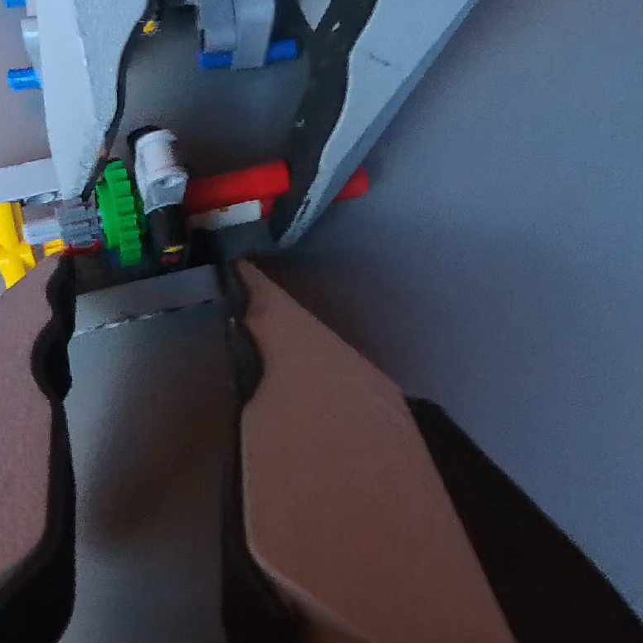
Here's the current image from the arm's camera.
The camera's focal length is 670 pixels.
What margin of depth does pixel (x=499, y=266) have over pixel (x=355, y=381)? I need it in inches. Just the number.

2.6

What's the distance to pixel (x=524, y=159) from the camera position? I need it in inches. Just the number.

6.9

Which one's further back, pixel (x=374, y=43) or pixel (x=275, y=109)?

pixel (x=275, y=109)

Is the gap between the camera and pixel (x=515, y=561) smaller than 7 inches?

Yes.

